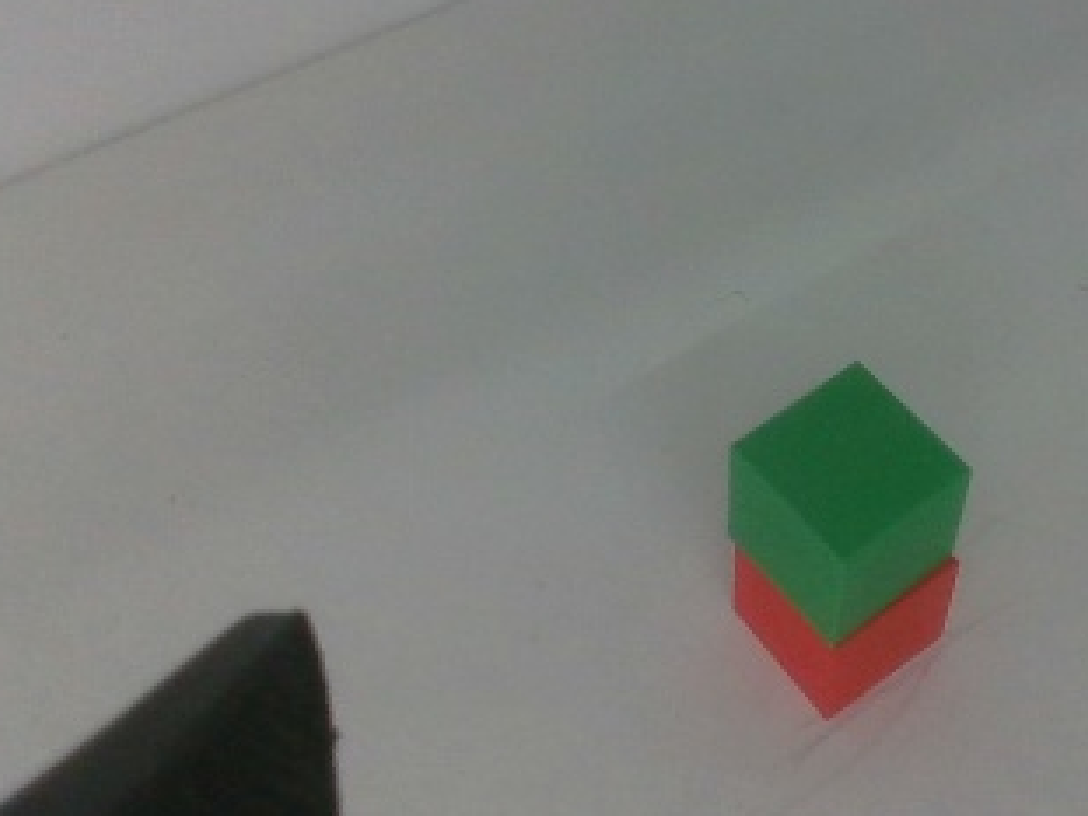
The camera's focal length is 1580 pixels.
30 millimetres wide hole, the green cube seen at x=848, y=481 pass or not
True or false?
False
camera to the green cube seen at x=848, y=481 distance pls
447 millimetres
